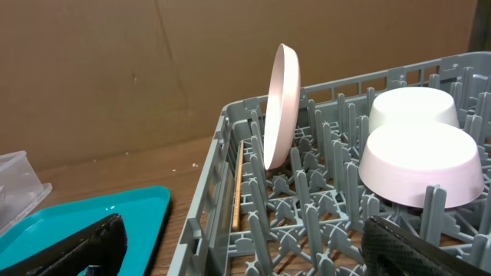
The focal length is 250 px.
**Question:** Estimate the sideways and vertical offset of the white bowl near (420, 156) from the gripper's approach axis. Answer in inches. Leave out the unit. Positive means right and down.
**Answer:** [6.7, 1.8]

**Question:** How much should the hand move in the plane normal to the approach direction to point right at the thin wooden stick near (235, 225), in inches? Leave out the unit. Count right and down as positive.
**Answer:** [-0.4, 6.4]

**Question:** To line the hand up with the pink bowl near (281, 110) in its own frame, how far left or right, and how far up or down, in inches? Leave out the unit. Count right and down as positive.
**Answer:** [1.7, 0.8]

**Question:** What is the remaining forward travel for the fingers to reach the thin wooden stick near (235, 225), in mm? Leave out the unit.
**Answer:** 168

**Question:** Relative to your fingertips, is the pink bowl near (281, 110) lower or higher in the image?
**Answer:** higher

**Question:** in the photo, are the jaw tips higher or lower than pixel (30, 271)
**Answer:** higher

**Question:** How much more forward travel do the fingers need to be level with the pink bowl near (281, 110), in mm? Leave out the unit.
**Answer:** 204

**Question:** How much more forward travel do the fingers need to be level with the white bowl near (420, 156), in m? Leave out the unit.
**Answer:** 0.140

